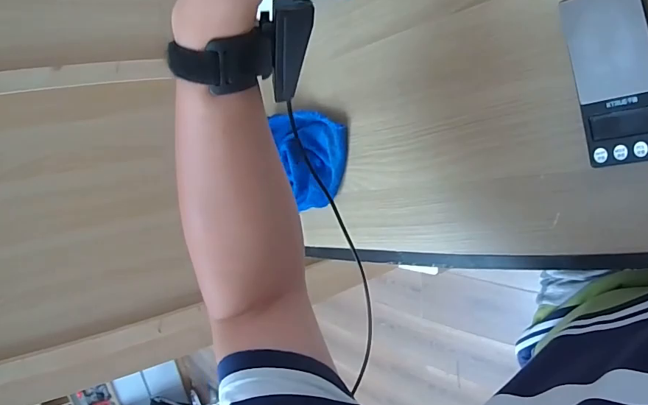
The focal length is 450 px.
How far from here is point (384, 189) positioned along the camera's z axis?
0.512m

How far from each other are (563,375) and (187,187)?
0.976 feet

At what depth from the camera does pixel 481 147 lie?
40.0 cm

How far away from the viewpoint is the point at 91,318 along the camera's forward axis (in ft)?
2.201

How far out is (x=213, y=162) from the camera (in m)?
0.292

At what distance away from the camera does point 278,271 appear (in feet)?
1.105

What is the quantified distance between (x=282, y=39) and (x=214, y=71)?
0.054 meters

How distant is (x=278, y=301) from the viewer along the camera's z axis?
1.122 feet

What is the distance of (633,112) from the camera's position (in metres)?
0.268

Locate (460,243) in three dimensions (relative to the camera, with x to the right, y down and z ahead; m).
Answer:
(0.138, 0.043, 0.449)

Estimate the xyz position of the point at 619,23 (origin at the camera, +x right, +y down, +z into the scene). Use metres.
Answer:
(0.211, -0.130, 0.259)

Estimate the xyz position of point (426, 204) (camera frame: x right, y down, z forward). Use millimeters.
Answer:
(108, 2, 468)

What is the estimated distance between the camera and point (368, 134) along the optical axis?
51.0cm

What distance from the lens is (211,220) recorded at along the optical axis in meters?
0.312
